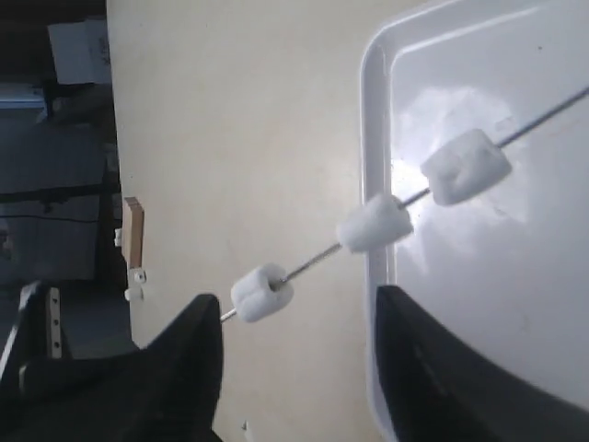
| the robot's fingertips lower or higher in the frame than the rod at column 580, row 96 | lower |
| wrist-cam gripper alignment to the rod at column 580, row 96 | 0.11 meters to the right, then 0.05 meters up |
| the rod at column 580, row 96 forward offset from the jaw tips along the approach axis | 0.09 meters |
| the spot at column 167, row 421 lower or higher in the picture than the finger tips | lower |
